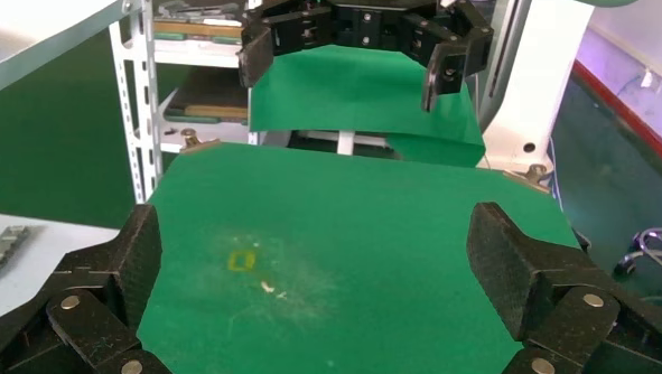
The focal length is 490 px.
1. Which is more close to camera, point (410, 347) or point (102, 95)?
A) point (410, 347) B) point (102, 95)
A)
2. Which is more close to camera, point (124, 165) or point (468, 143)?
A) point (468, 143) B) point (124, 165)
A)
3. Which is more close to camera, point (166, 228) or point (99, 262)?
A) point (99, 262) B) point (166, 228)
A)
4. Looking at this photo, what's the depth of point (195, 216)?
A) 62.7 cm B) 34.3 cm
A)
